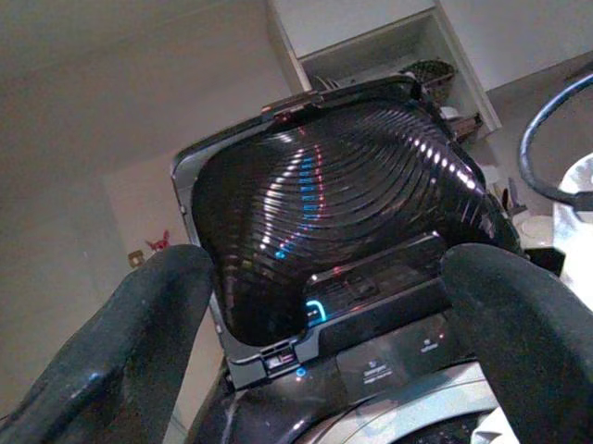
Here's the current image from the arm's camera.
Judging by eye, the ribbed lid seen at (323, 241) is 563 mm from the camera.
Between the surface at (396, 321) and the surface at (207, 424), the one more in the foreground is the surface at (207, 424).
The distance from the camera to the surface at (203, 184) is 621 mm.
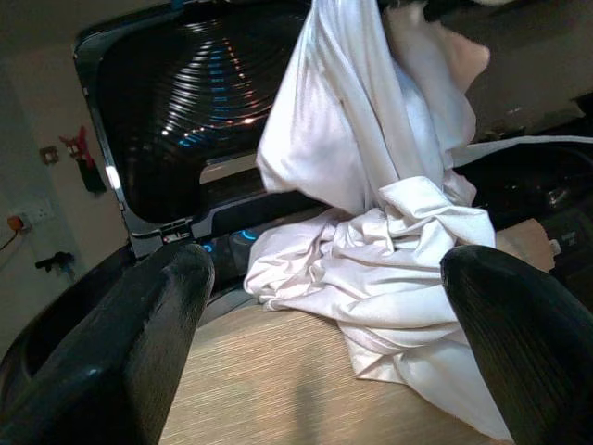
Judging by eye, the garment seen at (371, 231) is 269 mm from the camera.
Between the surface at (491, 299) and the surface at (447, 372), the one more in the foreground is the surface at (491, 299).
The distance from the camera to the surface at (501, 380) is 78 mm.
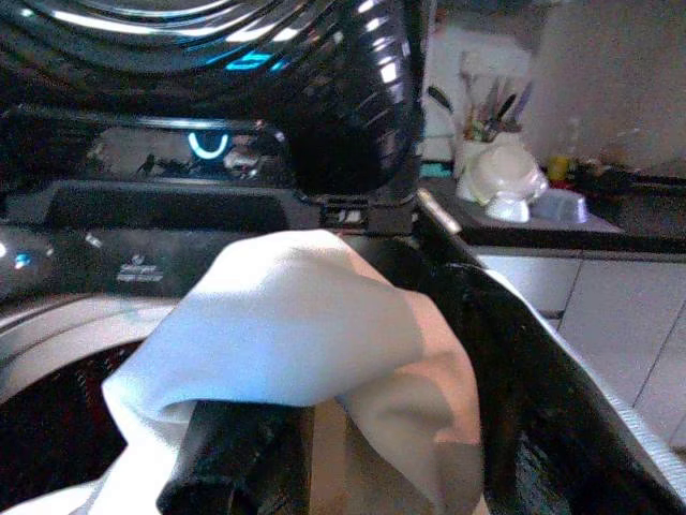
Judging by eye, the surface at (475, 74) is 1081 mm from the camera.
Between the cloth seen at (301, 333) and the surface at (452, 39), the one more in the foreground is the cloth seen at (301, 333).
The distance from the camera to the surface at (355, 50) is 347 mm.
